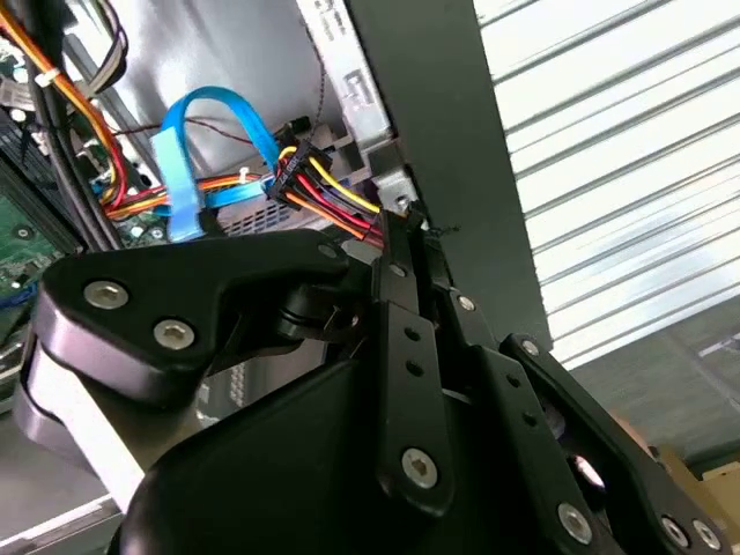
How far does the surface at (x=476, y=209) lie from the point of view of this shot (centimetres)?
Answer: 17.5 centimetres or so.
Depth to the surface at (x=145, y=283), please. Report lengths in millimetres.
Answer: I'd say 75 millimetres.
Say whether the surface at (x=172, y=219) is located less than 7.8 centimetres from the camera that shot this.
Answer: No
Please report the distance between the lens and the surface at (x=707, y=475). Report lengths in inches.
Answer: Its depth is about 80.5 inches.
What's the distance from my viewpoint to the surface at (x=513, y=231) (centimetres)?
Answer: The camera is 18.3 centimetres from the surface at (x=513, y=231).
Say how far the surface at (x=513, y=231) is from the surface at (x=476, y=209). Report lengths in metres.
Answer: Roughly 0.020 metres.
